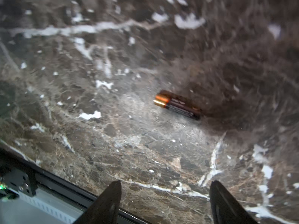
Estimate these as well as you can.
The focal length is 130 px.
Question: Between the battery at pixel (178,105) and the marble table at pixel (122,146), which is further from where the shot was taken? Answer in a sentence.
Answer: As for the marble table at pixel (122,146) and the battery at pixel (178,105), the farther away is the marble table.

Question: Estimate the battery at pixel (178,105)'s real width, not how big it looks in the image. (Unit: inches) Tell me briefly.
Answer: Measured across, the battery at pixel (178,105) comes to 0.6 in.

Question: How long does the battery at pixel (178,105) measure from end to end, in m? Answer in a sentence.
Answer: Taking its longest dimension, the battery at pixel (178,105) measures about 0.045 m.

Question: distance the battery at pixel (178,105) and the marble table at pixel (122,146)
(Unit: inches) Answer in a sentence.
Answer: From the battery at pixel (178,105) to the marble table at pixel (122,146) it is 3.5 in.

